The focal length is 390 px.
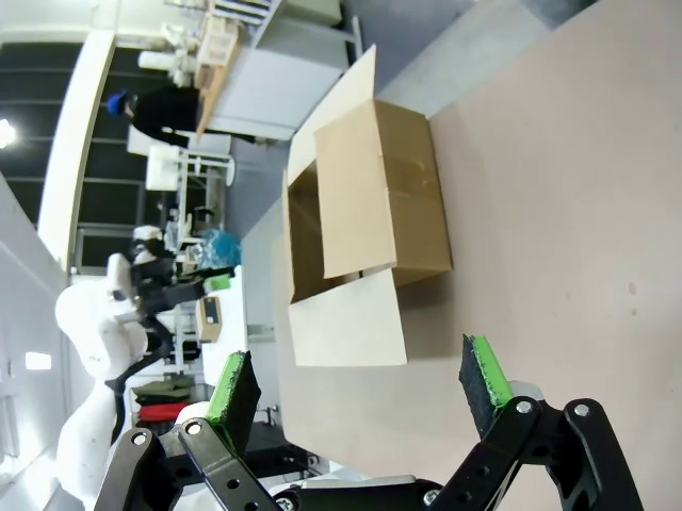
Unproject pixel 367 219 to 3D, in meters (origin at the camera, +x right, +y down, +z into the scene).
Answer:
(0.034, -0.058, 0.509)

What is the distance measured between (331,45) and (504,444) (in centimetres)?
292.2

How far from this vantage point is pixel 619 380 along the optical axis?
30.1 centimetres

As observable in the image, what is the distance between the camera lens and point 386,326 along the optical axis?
48.4 cm

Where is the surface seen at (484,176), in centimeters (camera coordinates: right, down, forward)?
(18.5, -11.4, 47.2)

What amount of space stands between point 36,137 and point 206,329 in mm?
4760

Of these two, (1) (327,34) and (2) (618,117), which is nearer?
(2) (618,117)

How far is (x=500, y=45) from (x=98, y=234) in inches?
212.00

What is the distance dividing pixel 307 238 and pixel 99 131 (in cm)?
583.5

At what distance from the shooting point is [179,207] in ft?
15.06

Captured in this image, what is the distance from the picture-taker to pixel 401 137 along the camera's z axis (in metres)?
0.53

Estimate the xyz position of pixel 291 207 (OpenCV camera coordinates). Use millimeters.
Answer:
(-98, -111, 752)

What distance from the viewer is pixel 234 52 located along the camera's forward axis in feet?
7.05

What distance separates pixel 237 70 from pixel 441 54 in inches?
56.44

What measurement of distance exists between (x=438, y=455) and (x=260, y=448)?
7.893 feet

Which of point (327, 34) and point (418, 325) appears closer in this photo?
point (418, 325)

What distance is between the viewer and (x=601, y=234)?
0.33 m

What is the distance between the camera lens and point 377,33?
218.6 centimetres

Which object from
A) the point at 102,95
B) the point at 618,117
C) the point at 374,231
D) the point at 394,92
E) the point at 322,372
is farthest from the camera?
the point at 102,95

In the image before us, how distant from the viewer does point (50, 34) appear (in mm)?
3866

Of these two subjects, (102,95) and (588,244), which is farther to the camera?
(102,95)

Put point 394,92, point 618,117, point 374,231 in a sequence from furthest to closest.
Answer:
point 394,92 > point 374,231 > point 618,117

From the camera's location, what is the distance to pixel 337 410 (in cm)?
78.4
